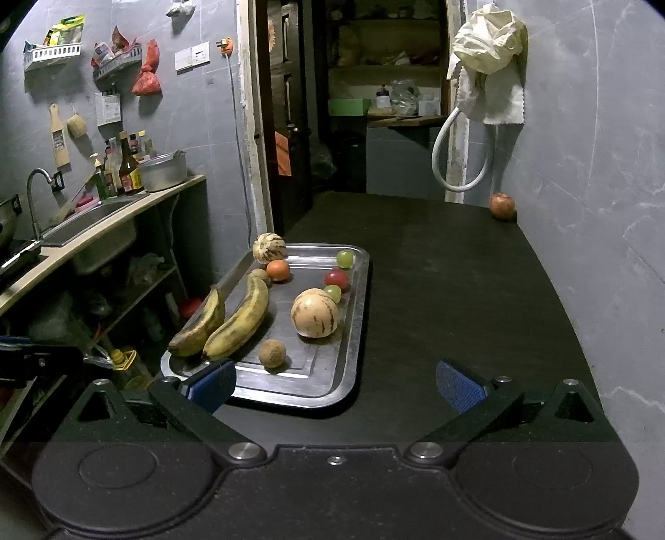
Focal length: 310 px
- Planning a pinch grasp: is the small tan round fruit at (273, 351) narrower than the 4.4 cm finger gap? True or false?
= true
